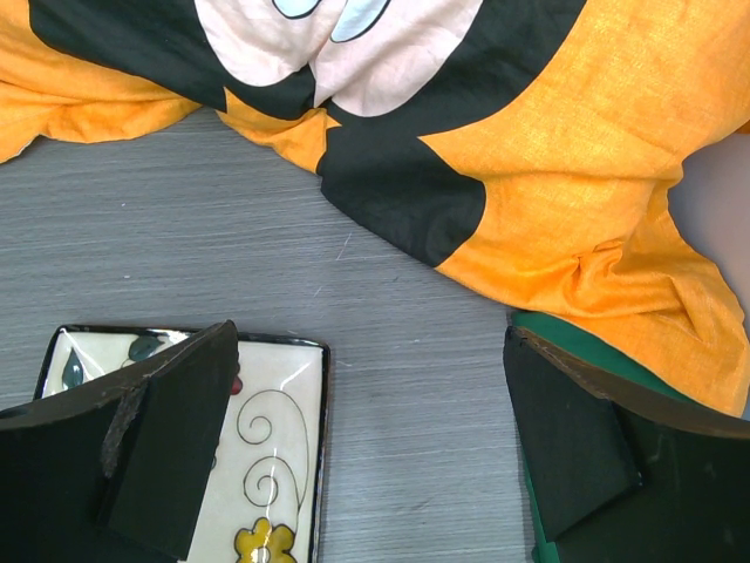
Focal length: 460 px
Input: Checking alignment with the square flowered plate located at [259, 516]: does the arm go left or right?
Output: left
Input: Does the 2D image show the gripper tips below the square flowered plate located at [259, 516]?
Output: no
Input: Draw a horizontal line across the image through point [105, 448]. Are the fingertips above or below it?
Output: above
